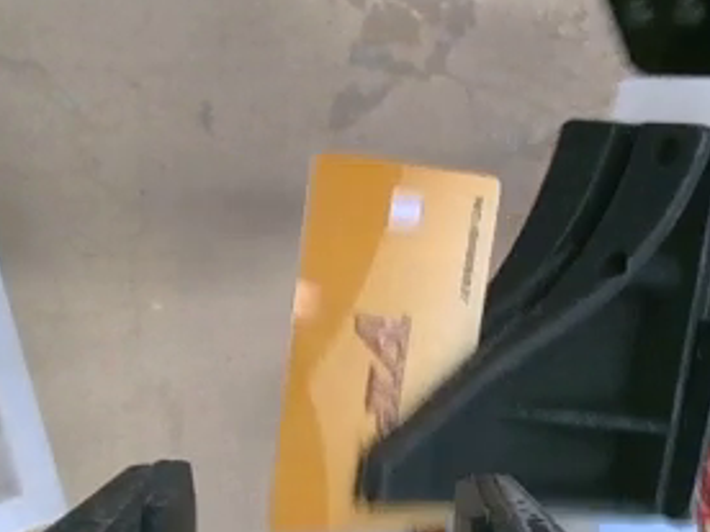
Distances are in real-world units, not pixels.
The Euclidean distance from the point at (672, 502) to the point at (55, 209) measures 9 inches.
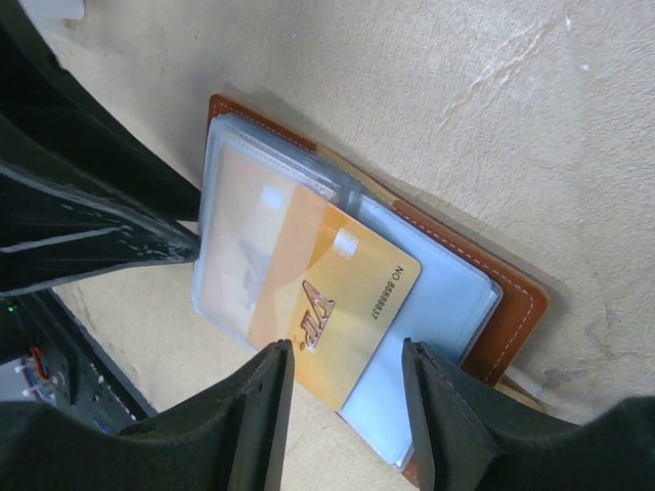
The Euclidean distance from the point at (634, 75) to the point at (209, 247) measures 7 inches.
